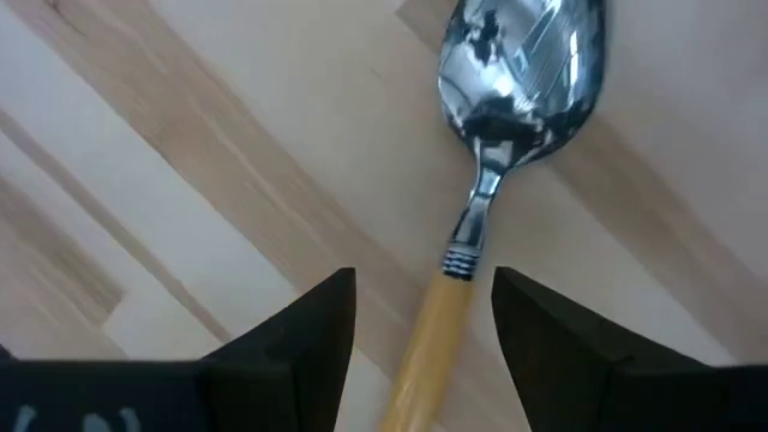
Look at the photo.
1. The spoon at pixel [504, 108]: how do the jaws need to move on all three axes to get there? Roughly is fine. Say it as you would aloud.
right by two centimetres; up by five centimetres; forward by one centimetre
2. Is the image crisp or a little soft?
A little soft
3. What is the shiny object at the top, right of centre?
It is the metal bowl of a spoon.
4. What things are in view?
Spoon, wooden surface, black gripper jaws
